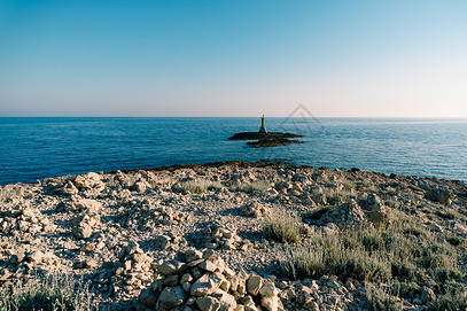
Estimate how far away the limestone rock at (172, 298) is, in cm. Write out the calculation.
Opposite edges: (158, 297), (186, 297)
Actual size ≈ 33.5 cm
Apparent size = 186 - 158 = 28 px
Focal length ≈ 250 px
Depth = focal length · actual size / apparent size = 250 · 33.5 / 28 = 299.1 cm
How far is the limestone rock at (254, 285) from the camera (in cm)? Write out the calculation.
Opposite edges: (258, 275), (249, 293)
Actual size ≈ 28.1 cm
Apparent size = √((258 - 249)² + (293 - 275)²) = 20 px
Depth = focal length · actual size / apparent size = 250 · 28.1 / 20 = 351.2 cm
